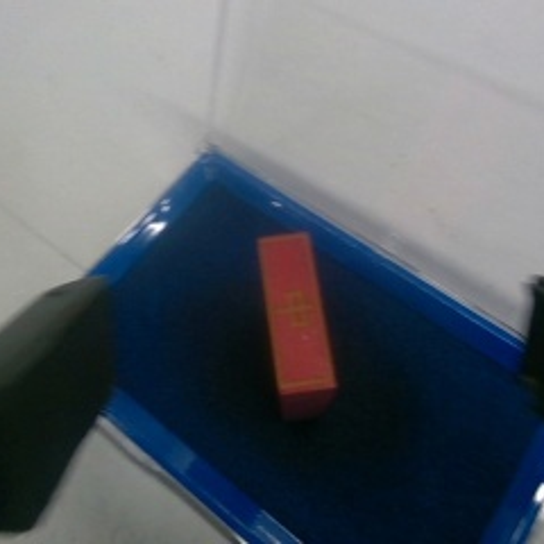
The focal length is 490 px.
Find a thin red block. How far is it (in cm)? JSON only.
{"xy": [307, 384], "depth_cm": 8.8}
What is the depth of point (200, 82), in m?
0.196
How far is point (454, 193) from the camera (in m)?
0.170
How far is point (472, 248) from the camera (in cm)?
16.2
